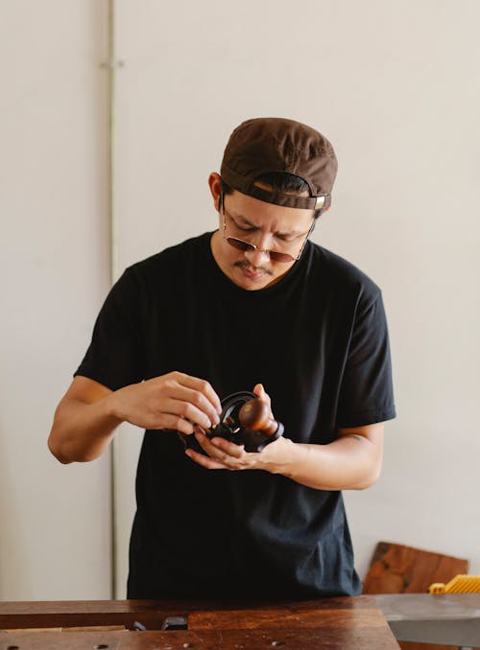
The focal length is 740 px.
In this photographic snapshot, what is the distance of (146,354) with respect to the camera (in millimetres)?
1634

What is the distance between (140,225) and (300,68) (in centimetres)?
71

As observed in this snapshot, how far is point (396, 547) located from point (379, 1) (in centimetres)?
179

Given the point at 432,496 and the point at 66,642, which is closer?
the point at 66,642

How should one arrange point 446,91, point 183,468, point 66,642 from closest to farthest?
1. point 66,642
2. point 183,468
3. point 446,91

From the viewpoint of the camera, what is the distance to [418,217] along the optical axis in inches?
92.9

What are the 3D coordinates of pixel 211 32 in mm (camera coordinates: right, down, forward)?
(-88, -916, 2309)

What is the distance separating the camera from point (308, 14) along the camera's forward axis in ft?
7.49

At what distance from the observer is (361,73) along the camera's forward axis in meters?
2.30

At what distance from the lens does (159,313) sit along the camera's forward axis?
5.32 ft

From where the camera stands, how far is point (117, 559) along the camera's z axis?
2654mm

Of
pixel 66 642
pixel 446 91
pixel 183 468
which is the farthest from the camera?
pixel 446 91

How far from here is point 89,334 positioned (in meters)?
2.50

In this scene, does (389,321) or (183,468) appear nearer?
(183,468)

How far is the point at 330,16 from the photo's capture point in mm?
2283

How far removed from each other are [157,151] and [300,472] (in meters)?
1.30

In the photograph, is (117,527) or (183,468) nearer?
(183,468)

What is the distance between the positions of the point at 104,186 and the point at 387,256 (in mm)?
954

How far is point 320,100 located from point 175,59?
1.55 ft

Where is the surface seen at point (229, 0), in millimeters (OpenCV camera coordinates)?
(-31, -1004, 2285)

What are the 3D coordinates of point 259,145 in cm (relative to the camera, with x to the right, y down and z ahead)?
(4, -34, 138)

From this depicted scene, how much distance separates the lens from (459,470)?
249cm

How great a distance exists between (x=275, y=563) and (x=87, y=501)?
125 centimetres
